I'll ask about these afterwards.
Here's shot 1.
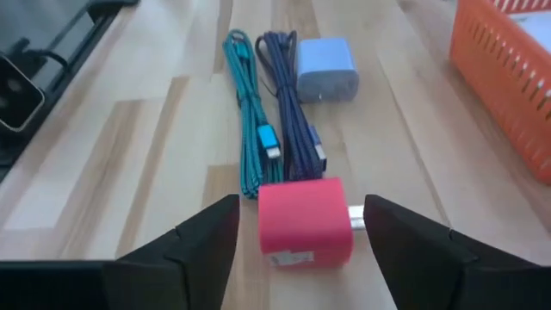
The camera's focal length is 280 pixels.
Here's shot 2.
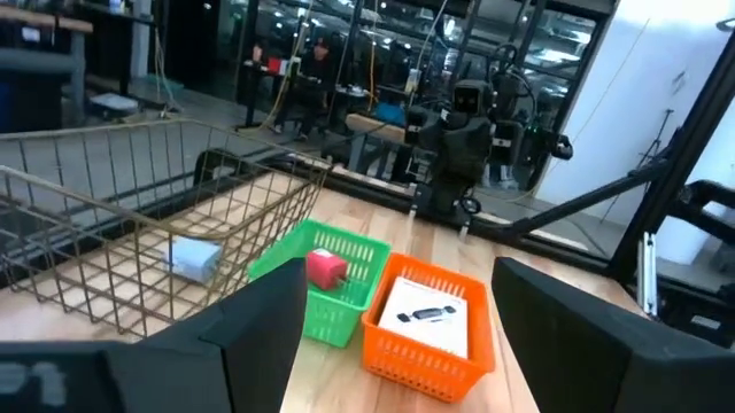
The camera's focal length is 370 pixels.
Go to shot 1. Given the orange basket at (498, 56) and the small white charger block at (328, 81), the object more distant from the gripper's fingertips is the orange basket.
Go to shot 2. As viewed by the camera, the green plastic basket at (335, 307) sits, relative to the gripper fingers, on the left.
